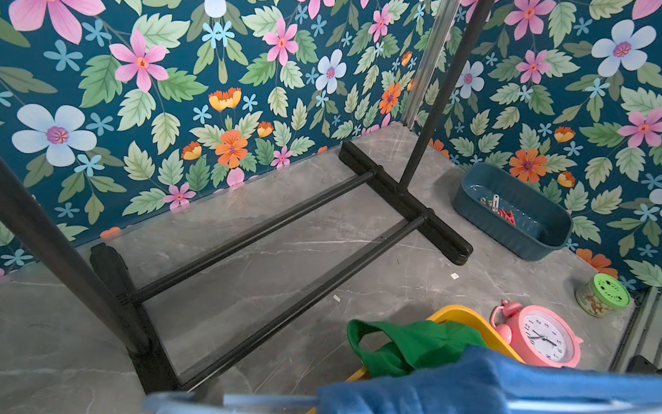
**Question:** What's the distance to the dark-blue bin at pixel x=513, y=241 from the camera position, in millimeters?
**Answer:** 650 mm.

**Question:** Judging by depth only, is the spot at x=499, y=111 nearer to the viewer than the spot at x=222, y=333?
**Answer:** No.

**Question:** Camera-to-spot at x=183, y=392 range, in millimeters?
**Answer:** 369 mm.

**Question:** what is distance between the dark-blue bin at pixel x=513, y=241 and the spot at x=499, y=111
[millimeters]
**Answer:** 352 mm.

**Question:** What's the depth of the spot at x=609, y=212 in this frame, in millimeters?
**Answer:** 691 mm.

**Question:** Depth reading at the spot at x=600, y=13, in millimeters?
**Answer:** 606 mm.

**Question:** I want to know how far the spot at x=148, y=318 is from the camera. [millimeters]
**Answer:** 438 mm.

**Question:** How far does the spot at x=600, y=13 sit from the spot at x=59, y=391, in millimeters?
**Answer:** 1078 mm.

